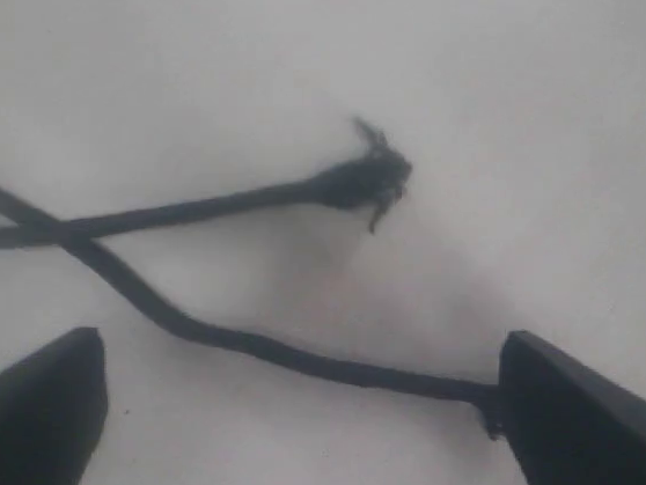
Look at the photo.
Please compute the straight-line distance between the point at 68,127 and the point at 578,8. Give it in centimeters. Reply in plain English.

Estimated: 18.8cm.

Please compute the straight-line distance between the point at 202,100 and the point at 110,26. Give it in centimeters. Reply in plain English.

Estimated: 3.8cm.

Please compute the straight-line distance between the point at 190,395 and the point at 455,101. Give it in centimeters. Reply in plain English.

Estimated: 13.6cm.

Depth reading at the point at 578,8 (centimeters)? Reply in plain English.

Somewhere near 21.8cm.

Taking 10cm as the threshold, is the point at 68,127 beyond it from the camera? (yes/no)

yes

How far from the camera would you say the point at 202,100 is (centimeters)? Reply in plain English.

That's 18.9cm.

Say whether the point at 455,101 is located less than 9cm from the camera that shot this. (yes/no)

no

